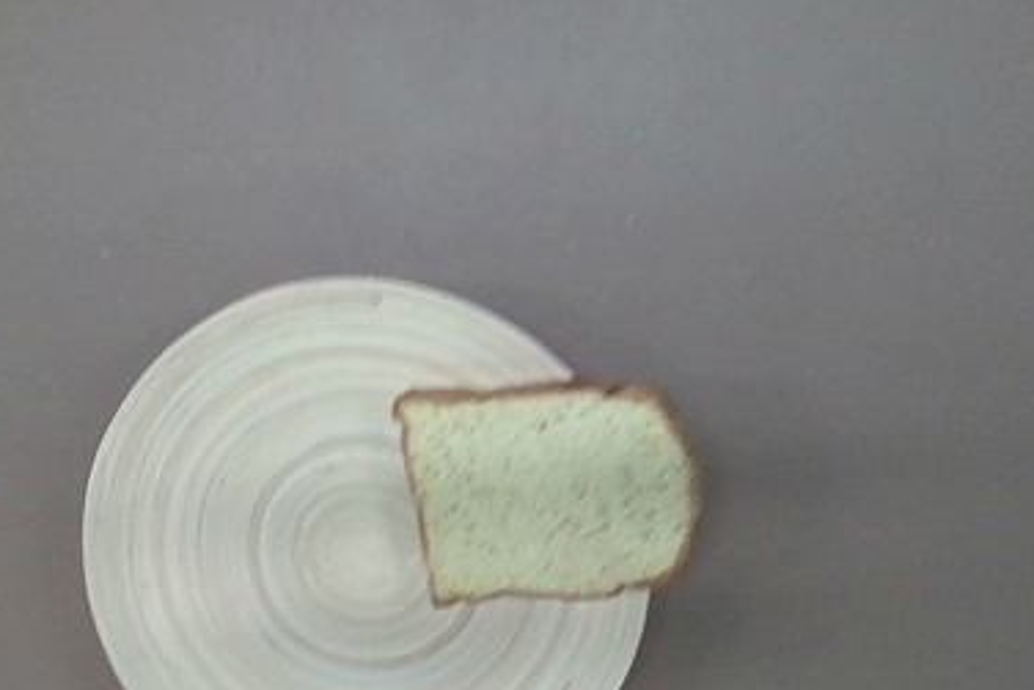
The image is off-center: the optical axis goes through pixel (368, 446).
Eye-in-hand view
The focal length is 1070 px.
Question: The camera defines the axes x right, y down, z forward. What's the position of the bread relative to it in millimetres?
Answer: (88, 26, 523)

